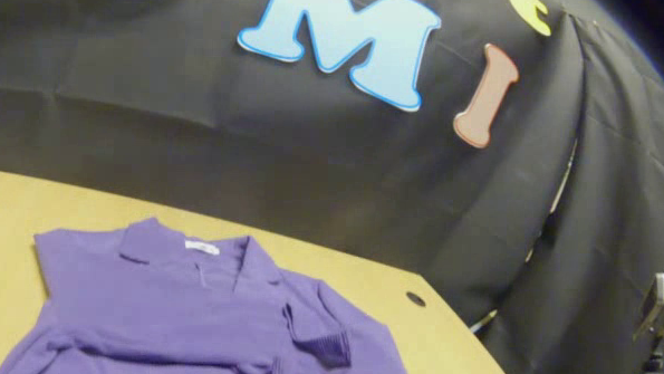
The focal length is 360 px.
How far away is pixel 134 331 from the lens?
0.886 feet

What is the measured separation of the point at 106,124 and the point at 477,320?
1199 millimetres

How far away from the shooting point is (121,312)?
0.948 ft

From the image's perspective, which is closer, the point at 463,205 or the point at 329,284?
the point at 329,284

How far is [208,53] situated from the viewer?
25.07 inches

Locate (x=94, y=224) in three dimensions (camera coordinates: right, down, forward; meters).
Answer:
(-0.374, 0.056, 0.474)

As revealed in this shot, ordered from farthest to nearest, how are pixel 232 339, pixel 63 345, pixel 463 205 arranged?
pixel 463 205
pixel 232 339
pixel 63 345

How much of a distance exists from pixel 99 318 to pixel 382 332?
397 mm

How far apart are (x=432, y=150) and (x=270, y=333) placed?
66.0 centimetres

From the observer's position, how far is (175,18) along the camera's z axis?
59.7 centimetres

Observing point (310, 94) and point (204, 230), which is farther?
point (310, 94)

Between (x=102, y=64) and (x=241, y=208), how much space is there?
451mm

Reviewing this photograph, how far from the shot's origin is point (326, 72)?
0.723m

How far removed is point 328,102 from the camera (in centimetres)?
74.4

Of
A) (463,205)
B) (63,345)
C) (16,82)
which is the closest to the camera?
(63,345)

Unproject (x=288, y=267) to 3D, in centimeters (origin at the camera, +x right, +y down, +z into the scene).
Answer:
(-7.8, 16.6, 63.8)

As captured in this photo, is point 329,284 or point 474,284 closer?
point 329,284

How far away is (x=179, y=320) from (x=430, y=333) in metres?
0.526

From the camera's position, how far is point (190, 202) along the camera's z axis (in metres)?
0.700

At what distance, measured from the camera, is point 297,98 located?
71.9 centimetres

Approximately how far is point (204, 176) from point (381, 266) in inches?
19.80

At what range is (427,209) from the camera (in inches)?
36.17

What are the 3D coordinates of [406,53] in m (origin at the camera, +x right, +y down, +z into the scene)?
(0.202, -0.351, 0.771)
